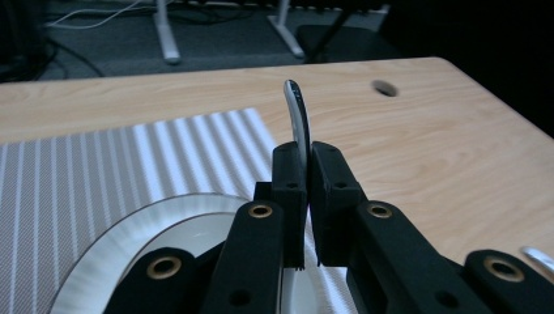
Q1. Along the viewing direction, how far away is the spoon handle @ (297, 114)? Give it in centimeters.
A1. Approximately 11.1 cm.

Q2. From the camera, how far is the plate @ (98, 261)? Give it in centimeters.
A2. Approximately 20.1 cm.

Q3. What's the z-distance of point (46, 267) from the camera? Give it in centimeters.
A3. Approximately 21.6 cm.

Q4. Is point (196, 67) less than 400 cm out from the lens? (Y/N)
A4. Y.

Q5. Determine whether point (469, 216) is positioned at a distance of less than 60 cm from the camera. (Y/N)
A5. Y.

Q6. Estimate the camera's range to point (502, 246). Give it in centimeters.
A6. Approximately 31.6 cm.

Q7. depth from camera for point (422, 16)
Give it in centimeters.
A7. Approximately 101.4 cm.

